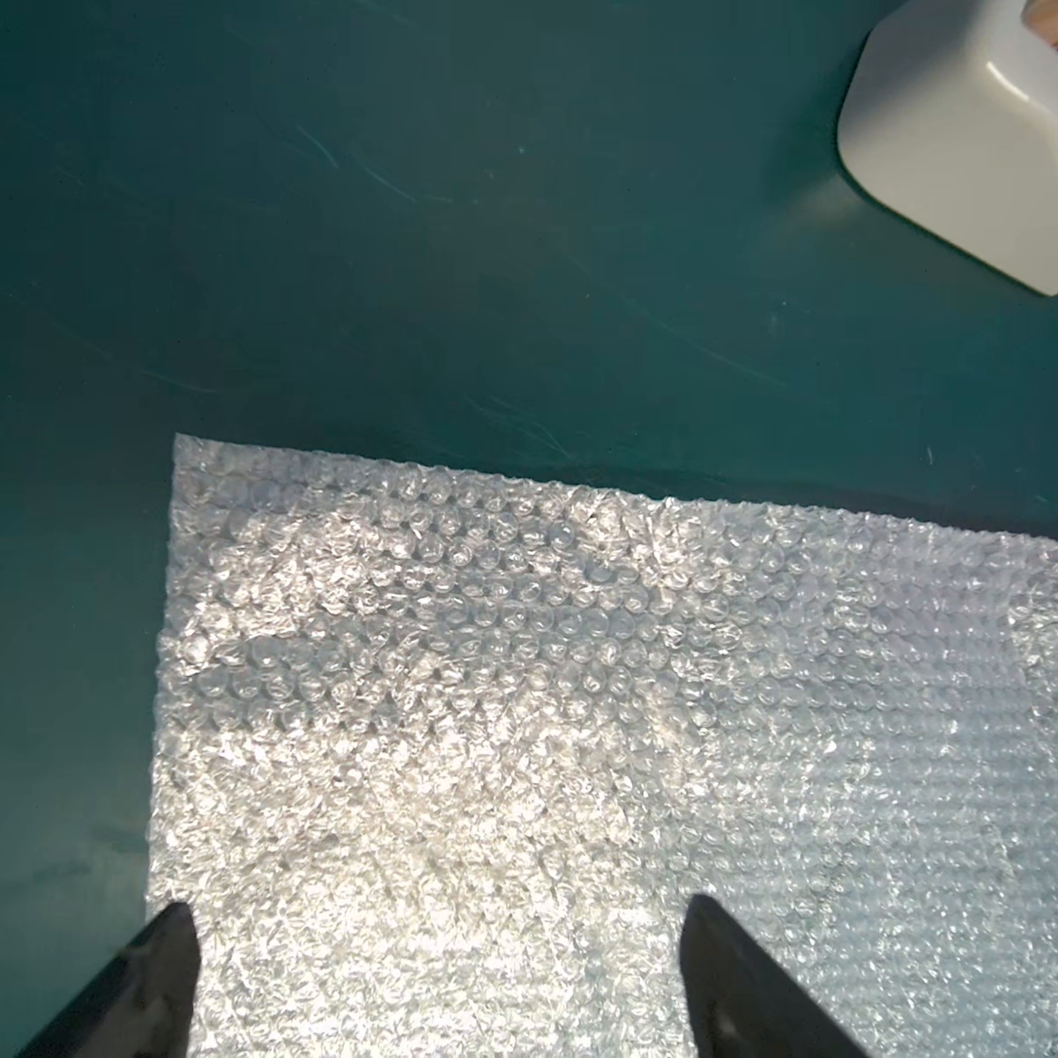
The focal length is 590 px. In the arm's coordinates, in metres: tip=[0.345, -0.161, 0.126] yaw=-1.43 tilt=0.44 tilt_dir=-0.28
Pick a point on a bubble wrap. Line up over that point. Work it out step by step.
Bubble wrap: at (523, 711)
Going straight down, the gripper lands at: (383, 680)
Error right in the picture: about 0.049 m
Error up in the picture: about -0.013 m
Picture right, in the arm's axes = (cos(yaw), sin(yaw)) = (cos(-1.43), sin(-1.43)) = (0.140, -0.990)
Picture up, in the arm's axes = (-sin(yaw), cos(yaw)) = (0.990, 0.140)
Move = error right * picture right + error up * picture up = 0.049 * (0.140, -0.990) + (-0.013) * (0.990, 0.140) = (-0.006, -0.050) m
Target = tip + move = (0.345, -0.161) + (-0.006, -0.050) = (0.339, -0.211) m
Distance to move = sqrt((-0.006)^2 + (-0.050)^2) = 0.050 m
Lined up to begin with (within 0.02 m)? 0.050 >= 0.02, so no
